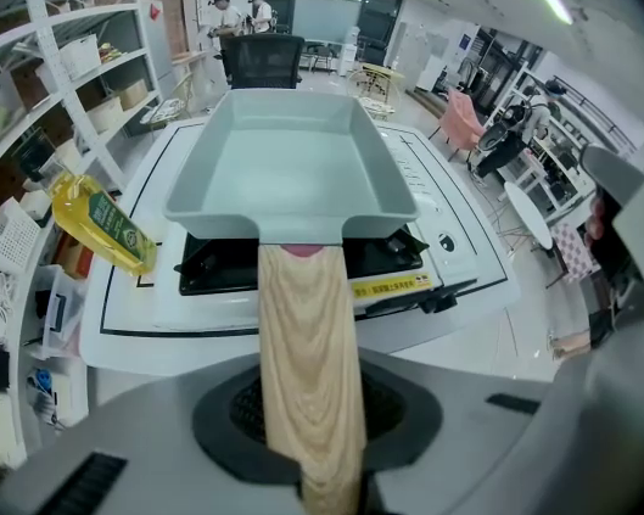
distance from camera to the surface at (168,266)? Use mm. Around 127 mm
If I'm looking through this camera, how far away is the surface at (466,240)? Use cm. Around 32.5 cm
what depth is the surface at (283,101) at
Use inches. Around 6.0 in
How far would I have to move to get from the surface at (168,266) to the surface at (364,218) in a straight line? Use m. Around 0.158 m
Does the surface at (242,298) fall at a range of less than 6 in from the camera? Yes
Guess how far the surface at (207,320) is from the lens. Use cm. Around 11.8 cm
